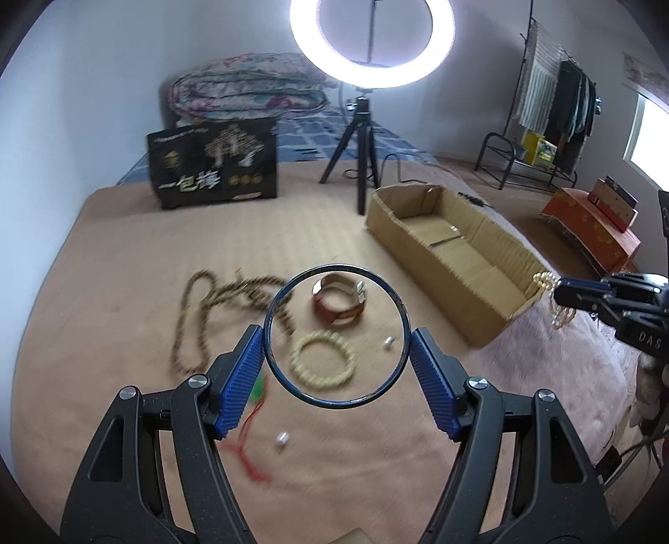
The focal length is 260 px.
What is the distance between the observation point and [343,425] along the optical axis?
7.54 inches

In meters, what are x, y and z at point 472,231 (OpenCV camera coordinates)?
(0.234, -0.055, 0.394)

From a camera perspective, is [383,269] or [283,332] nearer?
[283,332]

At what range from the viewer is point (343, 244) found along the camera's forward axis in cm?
37.0

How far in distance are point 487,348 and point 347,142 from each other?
406 mm

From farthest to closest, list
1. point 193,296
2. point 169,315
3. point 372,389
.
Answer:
point 193,296, point 169,315, point 372,389

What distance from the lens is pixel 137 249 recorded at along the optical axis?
312mm

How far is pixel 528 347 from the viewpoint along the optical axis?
258 mm

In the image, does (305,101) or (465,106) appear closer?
(305,101)

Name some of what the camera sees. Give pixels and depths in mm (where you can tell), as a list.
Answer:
- brown leather watch [340, 298]: 296 mm
- tripod [363, 137]: 402 mm
- tan blanket [125, 260]: 291 mm
- black printed bag [214, 166]: 382 mm
- clothes rack [555, 108]
- red box [594, 227]

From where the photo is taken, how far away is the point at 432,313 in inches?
11.43

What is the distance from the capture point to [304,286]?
0.303 meters

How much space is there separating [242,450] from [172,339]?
0.446 ft

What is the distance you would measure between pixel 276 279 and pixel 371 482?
0.789 feet

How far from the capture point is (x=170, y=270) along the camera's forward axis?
0.292m

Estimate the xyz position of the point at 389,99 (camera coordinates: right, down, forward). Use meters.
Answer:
(0.373, -1.143, 1.508)

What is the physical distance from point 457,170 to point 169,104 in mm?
1899

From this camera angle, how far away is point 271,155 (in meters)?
0.398
